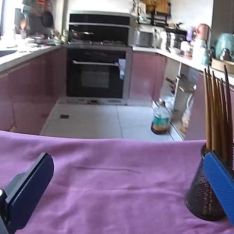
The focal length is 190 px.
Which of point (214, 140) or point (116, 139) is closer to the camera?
point (214, 140)

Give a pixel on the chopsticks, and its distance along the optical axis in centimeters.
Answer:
(217, 110), 24.9 centimeters

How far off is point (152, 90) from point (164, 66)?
454 millimetres

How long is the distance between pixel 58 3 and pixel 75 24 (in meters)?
0.437

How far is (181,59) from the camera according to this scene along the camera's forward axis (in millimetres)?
1520

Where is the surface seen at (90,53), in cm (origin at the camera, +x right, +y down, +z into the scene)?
(-32.9, -76.5, 212.9)

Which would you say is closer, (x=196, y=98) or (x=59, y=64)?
(x=196, y=98)

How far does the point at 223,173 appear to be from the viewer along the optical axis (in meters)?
0.084

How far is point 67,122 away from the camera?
1945 millimetres

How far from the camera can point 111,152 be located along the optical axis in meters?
0.354

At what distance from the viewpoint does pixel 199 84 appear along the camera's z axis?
4.170 ft

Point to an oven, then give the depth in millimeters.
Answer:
(97, 74), 2260 millimeters

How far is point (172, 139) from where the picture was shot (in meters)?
1.741

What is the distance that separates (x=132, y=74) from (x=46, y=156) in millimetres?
2275

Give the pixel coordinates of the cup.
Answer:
[203, 194]

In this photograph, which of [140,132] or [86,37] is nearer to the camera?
[140,132]

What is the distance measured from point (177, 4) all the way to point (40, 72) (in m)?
2.041

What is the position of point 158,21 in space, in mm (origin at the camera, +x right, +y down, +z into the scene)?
(605, -1427, 2478)

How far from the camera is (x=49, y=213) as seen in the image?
0.220 m

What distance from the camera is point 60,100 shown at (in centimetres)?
234.5
